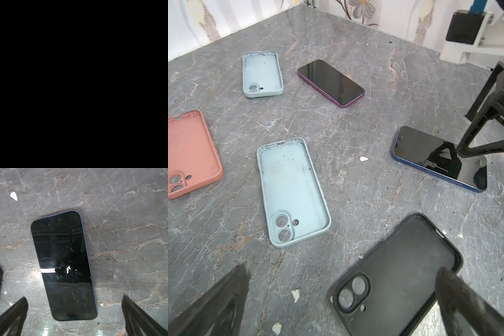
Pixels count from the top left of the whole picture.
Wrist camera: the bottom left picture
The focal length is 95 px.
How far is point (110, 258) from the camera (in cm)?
13.0
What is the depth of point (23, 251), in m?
0.146
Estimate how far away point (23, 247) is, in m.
0.145
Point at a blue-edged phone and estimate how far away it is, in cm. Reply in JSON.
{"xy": [64, 267], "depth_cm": 13.2}
